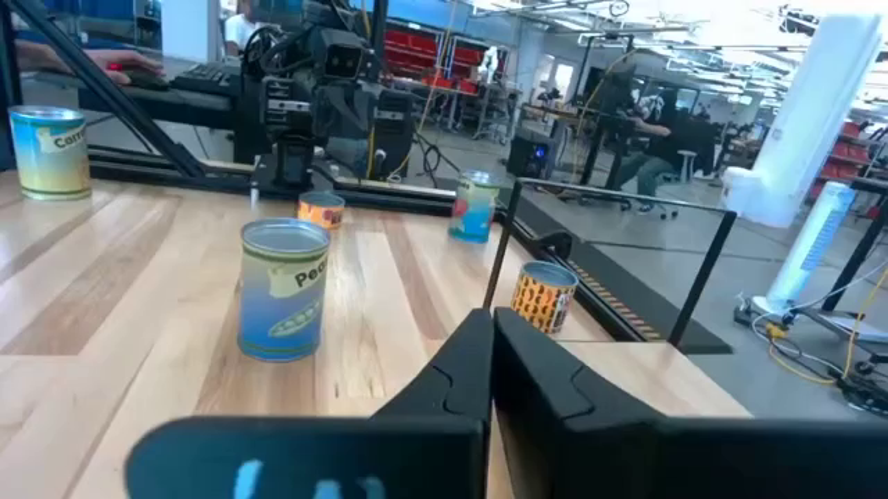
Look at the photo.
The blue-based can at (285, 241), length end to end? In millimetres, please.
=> 114
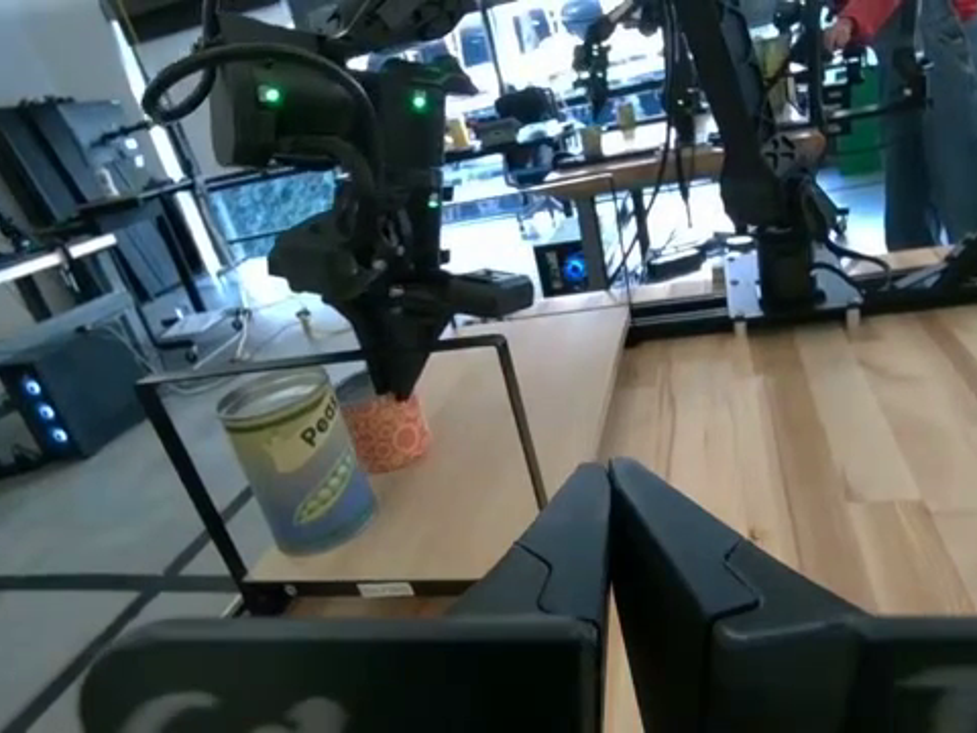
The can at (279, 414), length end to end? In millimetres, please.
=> 111
